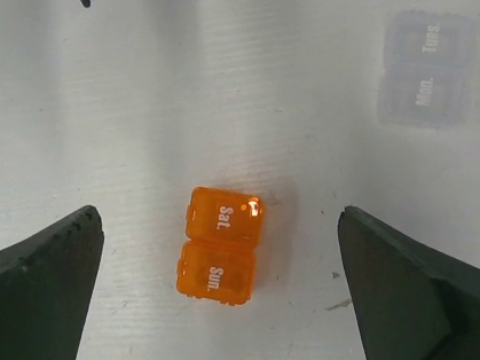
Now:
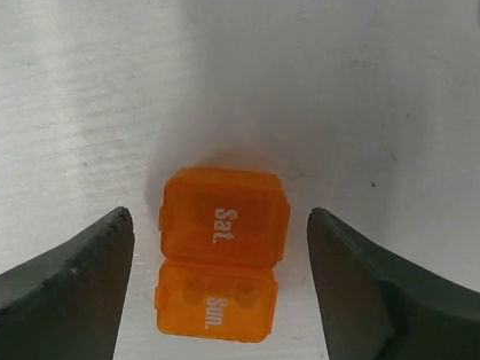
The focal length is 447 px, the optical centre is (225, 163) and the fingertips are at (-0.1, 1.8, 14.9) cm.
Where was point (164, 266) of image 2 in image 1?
[185, 244]
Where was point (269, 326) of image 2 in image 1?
[249, 292]
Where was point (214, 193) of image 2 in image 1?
[220, 196]
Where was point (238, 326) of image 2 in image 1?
[229, 290]
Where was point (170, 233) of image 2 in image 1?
[192, 221]
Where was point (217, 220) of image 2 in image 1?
[220, 214]
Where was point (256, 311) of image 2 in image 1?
[241, 280]
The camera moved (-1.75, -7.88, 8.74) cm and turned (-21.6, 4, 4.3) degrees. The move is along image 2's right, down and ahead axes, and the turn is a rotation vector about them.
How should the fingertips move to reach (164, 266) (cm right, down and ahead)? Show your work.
Match in image 1: (185, 244)
Lens distortion: small
Without the rotation = (185, 244) rotated by (21.6, -4, -4.3) degrees = (153, 78)
Parallax in y = 78 − 266 = -188 px
Pixels from centre = 78 − 163 = -85 px
Depth = (focal length × move down − pixels from centre × move ahead) ÷ parallax = (447 × (-7.88) − (-85) × 8.74) ÷ (-188) = (-3522.36 − (-742.9)) ÷ (-188) = -2779.46 ÷ (-188) = 14.8 cm
Right of the camera = (x − centre x) × depth ÷ focal length = (164 − 225) × 14.8 ÷ 447 = -2.0 cm
Down from the camera = (y − centre y) × depth ÷ focal length = (266 − 163) × 14.8 ÷ 447 = 3.4 cm
From the fingertips = (right, down, depth) − fingertips = (-2.0, 3.4, 14.8) − (-0.1, 1.8, 14.9) = (-1.9, 1.6, -0.1) cm
If I closed now, would that point be between the fingertips? yes
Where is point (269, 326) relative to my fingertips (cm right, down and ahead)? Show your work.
Match in image 1: (249, 292)
Lens distortion: small
Without the rotation = (249, 292) rotated by (21.6, -4, -4.3) degrees = (220, 119)
Parallax in y = 119 − 326 = -207 px
Pixels from centre = 119 − 163 = -44 px
Depth = (focal length × move down − pixels from centre × move ahead) ÷ parallax = (447 × (-7.88) − (-44) × 8.74) ÷ (-207) = (-3522.36 − (-384.56)) ÷ (-207) = -3137.8 ÷ (-207) = 15.2 cm
Right of the camera = (x − centre x) × depth ÷ focal length = (269 − 225) × 15.2 ÷ 447 = 1.5 cm
Down from the camera = (y − centre y) × depth ÷ focal length = (326 − 163) × 15.2 ÷ 447 = 5.5 cm
From the fingertips = (right, down, depth) − fingertips = (1.5, 5.5, 15.2) − (-0.1, 1.8, 14.9) = (1.6, 3.7, 0.3) cm
If I closed now, would that point be between the fingertips? no
